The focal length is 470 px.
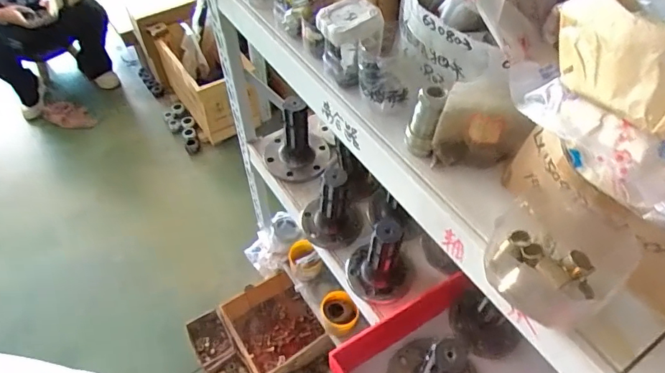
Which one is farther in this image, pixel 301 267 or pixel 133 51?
pixel 133 51

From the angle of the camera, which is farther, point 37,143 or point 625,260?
point 37,143

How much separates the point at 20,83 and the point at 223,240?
954 millimetres

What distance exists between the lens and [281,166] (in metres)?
0.924

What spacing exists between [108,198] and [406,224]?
1.423 metres

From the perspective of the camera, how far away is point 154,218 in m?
1.831

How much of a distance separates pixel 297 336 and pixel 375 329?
82.3 cm

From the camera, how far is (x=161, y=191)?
1.832 metres

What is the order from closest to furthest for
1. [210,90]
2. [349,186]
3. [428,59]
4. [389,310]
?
[428,59]
[389,310]
[349,186]
[210,90]

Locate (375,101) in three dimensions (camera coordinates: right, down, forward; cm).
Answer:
(4.6, -9.1, 50.3)

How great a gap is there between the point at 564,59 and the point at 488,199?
0.548 ft

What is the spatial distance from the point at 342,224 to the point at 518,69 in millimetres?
516

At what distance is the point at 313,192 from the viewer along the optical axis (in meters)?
0.881

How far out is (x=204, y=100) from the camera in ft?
5.846

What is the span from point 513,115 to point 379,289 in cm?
44.2

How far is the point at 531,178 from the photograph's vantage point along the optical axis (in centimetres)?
40.6

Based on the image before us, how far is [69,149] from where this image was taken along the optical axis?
1.840 meters

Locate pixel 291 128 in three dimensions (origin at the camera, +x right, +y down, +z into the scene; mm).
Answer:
(-78, -110, 884)

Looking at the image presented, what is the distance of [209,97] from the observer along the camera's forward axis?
1.759 m

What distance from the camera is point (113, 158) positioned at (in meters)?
1.849

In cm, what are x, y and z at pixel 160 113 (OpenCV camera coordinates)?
(-71.8, -30.4, 196.4)

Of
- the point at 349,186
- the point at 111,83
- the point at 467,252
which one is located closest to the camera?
the point at 467,252
